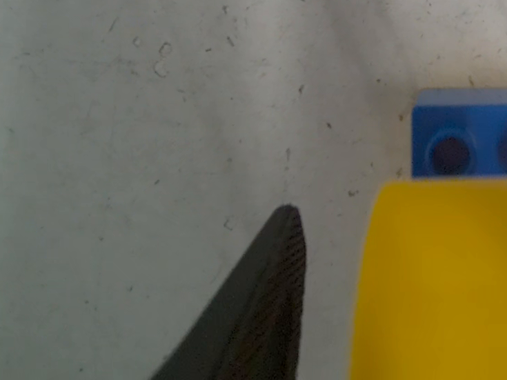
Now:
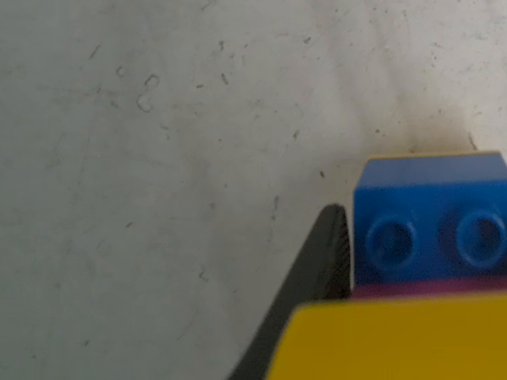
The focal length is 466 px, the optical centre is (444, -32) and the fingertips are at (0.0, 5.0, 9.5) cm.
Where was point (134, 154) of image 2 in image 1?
[156, 116]
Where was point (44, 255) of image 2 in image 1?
[86, 211]
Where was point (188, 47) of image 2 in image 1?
[195, 14]
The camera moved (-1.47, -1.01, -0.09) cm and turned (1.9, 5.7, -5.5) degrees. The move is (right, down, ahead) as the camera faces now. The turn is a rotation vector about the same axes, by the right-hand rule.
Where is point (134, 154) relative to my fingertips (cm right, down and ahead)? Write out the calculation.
In image 1: (156, 116)
Lens distortion: small
Corrected for the turn = (156, 116) rotated by (-1.9, -5.7, 5.5) degrees = (69, 112)
Parallax in x = 69 - 134 = -65 px
Pixels from centre = 69 - 444 = -375 px
Depth = (focal length * move right - pixels from centre * move ahead) / parallax = (466 * (-1.47) - (-375) * (-0.09)) / (-65) = (-685.02 - 33.75) / (-65) = -718.77 / (-65) = 11.1 cm
Right of the camera ≈ -7.4 cm
Down from the camera ≈ 4.2 cm
From the fingertips = (right, down, depth) - fingertips = (-7.4, 4.2, 11.1) - (0.0, 5.0, 9.5) = (-7.4, -0.8, 1.6) cm
Between the fingers? no
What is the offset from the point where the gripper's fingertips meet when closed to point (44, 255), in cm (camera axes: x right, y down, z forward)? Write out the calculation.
In image 1: (86, 211)
Lens distortion: small
Corrected for the turn = (86, 211) rotated by (-1.9, -5.7, 5.5) degrees = (-28, 213)
Parallax in x = -28 - 44 = -72 px
Pixels from centre = -28 - 444 = -472 px
Depth = (focal length * move right - pixels from centre * move ahead) / parallax = (466 * (-1.47) - (-472) * (-0.09)) / (-72) = (-685.02 - 42.48) / (-72) = -727.5 / (-72) = 10.1 cm
Right of the camera ≈ -8.7 cm
Down from the camera ≈ 5.8 cm
From the fingertips = (right, down, depth) - fingertips = (-8.7, 5.8, 10.1) - (0.0, 5.0, 9.5) = (-8.7, 0.8, 0.6) cm
Between the fingers? no
